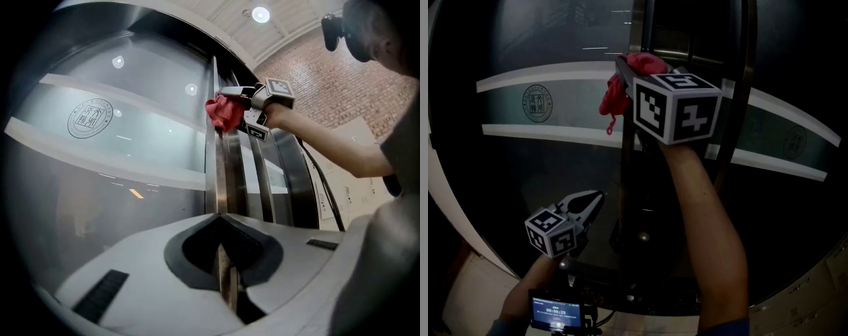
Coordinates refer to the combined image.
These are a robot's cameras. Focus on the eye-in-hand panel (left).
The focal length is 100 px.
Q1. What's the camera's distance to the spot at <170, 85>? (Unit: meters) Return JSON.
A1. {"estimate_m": 0.313}

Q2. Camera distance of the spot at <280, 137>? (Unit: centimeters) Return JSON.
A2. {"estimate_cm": 100.2}

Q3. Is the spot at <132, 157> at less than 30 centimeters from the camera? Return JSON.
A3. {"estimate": true}

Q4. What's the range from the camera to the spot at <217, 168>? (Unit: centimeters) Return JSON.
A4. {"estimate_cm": 19.9}

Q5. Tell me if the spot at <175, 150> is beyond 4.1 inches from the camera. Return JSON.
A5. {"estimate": true}

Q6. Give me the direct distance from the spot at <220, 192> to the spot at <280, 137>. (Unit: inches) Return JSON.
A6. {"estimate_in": 46.7}

